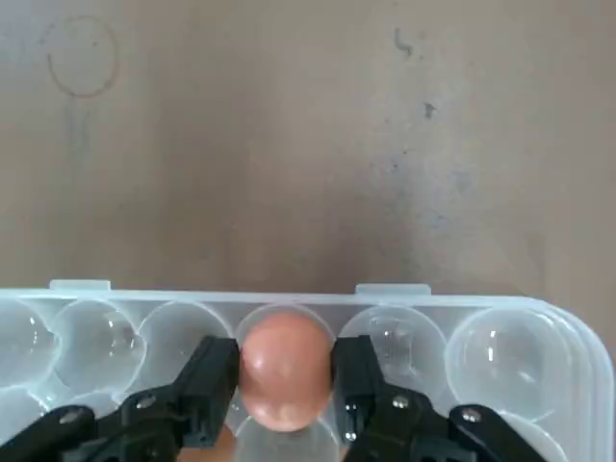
Question: Where in the image do you see a smooth orange-brown egg, and how far from the camera (in inches)?
Answer: (283, 365), 4.9 inches

Question: Tell me how far into the scene the point at (349, 254) sits, measured from the camera. Tell me briefly.
Answer: Maybe 7.4 inches.

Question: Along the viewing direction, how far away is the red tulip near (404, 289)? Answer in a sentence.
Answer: I don't see any red tulip in this image.

Question: Let me know the depth of the point at (571, 62). Tell me briefly.
Answer: 6.7 inches or so.

